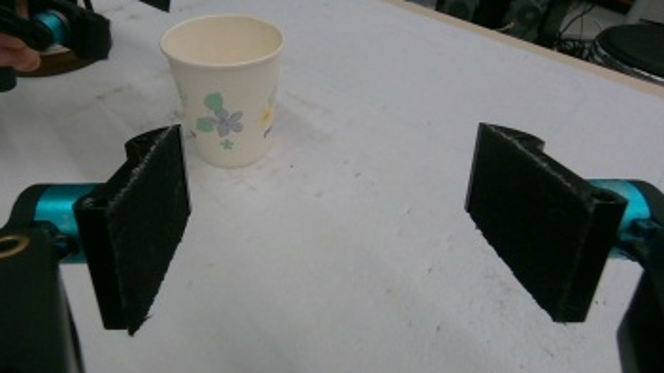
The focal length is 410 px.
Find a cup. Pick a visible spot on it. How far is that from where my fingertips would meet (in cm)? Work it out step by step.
Where the fingertips would meet: at (328, 196), depth: about 11.2 cm
Cup: at (221, 48), depth: about 27.1 cm
Ahead = object depth - fingertip depth = 27.1 - 11.2 = 15.9 cm
Right of the fingertips: about -5.8 cm
Down from the fingertips: about -8.9 cm
Total distance = sqrt(ahead^2 + right^2 + down^2) = sqrt(15.9^2 + (-5.8)^2 + (-8.9)^2) = 19.1 cm
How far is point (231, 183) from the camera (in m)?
0.266
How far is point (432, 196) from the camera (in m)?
0.261
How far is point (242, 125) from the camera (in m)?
0.251
